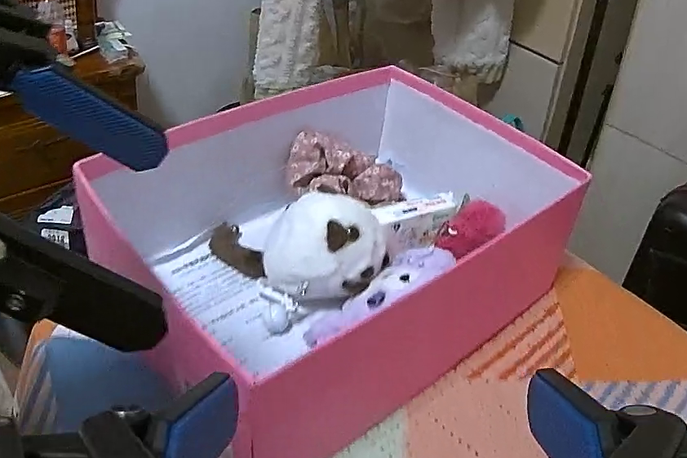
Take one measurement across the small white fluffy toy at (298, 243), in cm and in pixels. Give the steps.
True span ≈ 6.5 cm
Opposite edges: (285, 208), (319, 299)
Span in pixels = √((319 - 285)² + (299 - 208)²) = 97 px
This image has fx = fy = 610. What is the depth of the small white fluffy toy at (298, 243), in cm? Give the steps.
Depth = focal length · true span / span in pixels = 610 · 6.5 / 97 = 40.9 cm
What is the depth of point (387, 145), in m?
0.55
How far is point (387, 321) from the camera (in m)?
0.29
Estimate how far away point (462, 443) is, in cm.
35.6
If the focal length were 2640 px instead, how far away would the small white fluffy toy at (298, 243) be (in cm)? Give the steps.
Depth = focal length · true span / span in pixels = 2640 · 6.5 / 97 = 176.9 cm
